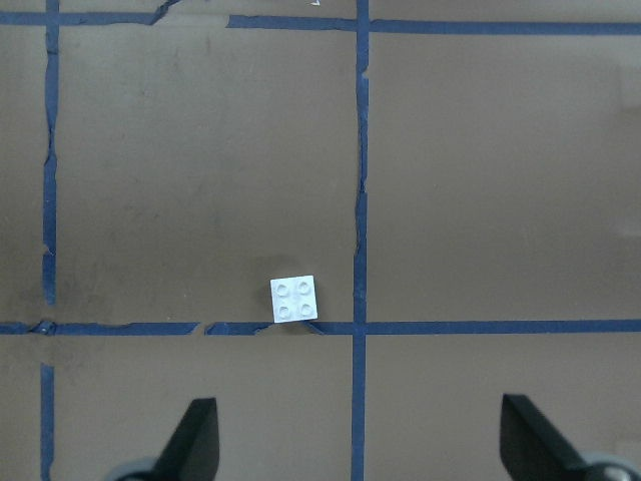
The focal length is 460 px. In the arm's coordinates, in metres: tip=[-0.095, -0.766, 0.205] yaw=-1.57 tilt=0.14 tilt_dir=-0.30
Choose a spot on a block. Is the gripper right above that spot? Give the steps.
Block: at (292, 293)
Where the gripper would land: (328, 326)
Error right in the image ≈ -0.027 m
Error up in the image ≈ 0.028 m
Image right, in the arm's axes = (cos(yaw), sin(yaw)) = (cos(-1.57), sin(-1.57)) = (0.001, -1.000)
Image up, in the arm's axes = (-sin(yaw), cos(yaw)) = (1.000, 0.001)
Move = error right · image right + error up · image up = -0.027 · (0.001, -1.000) + 0.028 · (1.000, 0.001) = (0.028, 0.027) m
Goal = tip + move = (-0.095, -0.766) + (0.028, 0.027) = (-0.067, -0.739) m
Length of the move = √(0.028² + 0.027²) = 0.039 m
Lined up (within 0.02 m)? 0.039 ≥ 0.02, so no
